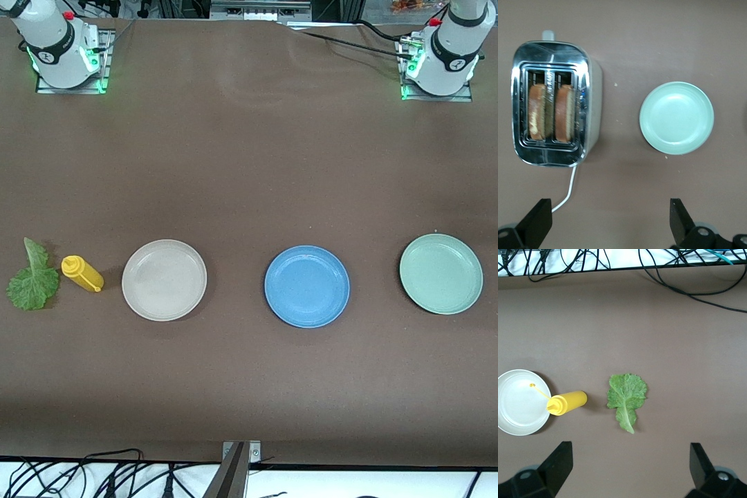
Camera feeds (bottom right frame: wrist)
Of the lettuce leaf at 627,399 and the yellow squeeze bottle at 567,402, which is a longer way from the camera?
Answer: The lettuce leaf.
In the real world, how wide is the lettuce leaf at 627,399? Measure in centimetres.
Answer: 10.3 cm.
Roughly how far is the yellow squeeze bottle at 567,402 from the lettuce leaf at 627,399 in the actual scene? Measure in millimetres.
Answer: 167 mm.
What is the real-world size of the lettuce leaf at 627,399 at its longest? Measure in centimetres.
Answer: 15.7 cm.
